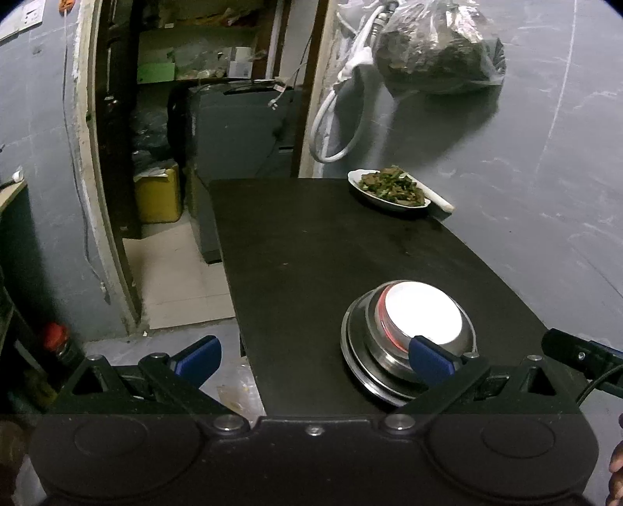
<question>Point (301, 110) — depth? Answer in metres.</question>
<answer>Depth: 0.879 m.</answer>
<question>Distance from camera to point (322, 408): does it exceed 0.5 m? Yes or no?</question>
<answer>No</answer>
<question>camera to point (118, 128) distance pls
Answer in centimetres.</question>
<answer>Depth: 108.7 cm.</answer>
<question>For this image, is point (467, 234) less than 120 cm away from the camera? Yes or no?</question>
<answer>Yes</answer>
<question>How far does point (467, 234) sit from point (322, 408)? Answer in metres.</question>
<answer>Close to 0.475 m.</answer>
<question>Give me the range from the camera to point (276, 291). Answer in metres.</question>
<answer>Around 0.357 m.</answer>
